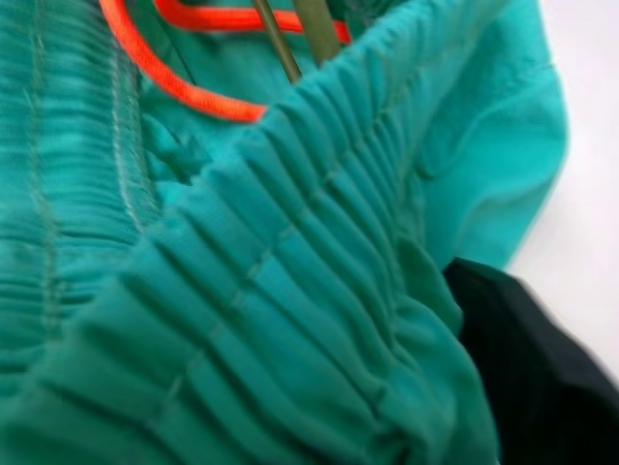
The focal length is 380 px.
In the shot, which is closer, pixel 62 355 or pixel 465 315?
pixel 62 355

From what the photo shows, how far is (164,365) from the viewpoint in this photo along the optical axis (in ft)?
0.162

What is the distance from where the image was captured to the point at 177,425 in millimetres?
49

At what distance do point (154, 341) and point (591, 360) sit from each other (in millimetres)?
67

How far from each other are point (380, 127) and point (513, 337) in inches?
1.67

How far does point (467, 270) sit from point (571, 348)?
0.022 m

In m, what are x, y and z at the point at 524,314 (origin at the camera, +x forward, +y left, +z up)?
(0.066, -0.038, -0.014)

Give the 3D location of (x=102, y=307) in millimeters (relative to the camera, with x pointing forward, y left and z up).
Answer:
(48, 26, -9)

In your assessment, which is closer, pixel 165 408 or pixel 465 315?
pixel 165 408

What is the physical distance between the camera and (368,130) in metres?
0.063

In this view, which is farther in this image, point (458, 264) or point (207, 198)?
point (458, 264)

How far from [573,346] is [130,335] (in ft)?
0.223

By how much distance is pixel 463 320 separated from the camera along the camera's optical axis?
0.239ft

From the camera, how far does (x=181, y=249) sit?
52mm

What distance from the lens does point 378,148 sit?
0.063 metres

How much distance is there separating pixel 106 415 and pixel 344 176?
0.151 ft

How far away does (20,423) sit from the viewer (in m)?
0.042

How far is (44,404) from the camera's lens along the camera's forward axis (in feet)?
0.141

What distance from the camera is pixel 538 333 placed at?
0.063 metres

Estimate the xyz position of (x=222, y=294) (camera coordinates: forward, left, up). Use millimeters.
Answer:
(54, 12, -9)
